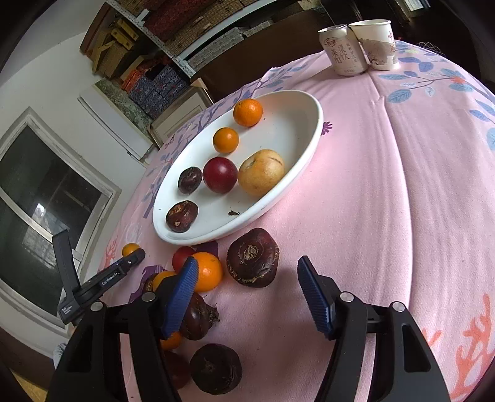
Operator: To get to the dark chestnut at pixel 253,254, does the white oval plate at pixel 289,127 need to travel up or down in the frame?
Robot: down
Operator: Toward the dark chestnut: does the white oval plate at pixel 289,127 go closer to the camera or farther from the camera?
Robot: closer
Operator: Which way, closer to the camera or farther from it, must the large dark chestnut-like fruit at pixel 215,365 be carried to arrive at the white oval plate at pixel 289,127?
Robot: farther
Operator: Is the 0.72 inches finger gap wide enough to fit the dark chestnut?
Robot: No.
Operator: Considering only the image's vertical axis, to reach the white oval plate at pixel 289,127, which way does the large dark chestnut-like fruit at pixel 215,365 need to move?
Robot: up
